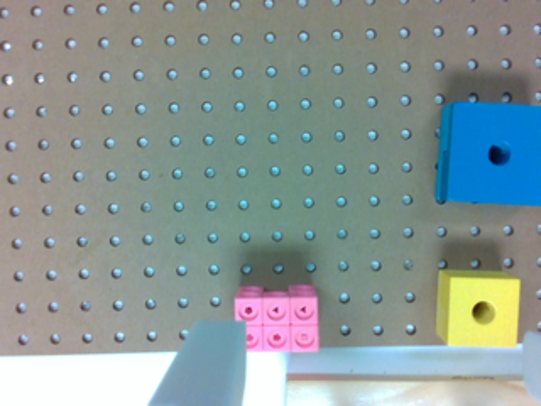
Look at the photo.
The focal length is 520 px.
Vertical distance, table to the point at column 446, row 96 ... 0 centimeters
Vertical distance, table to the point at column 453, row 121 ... 2 centimeters
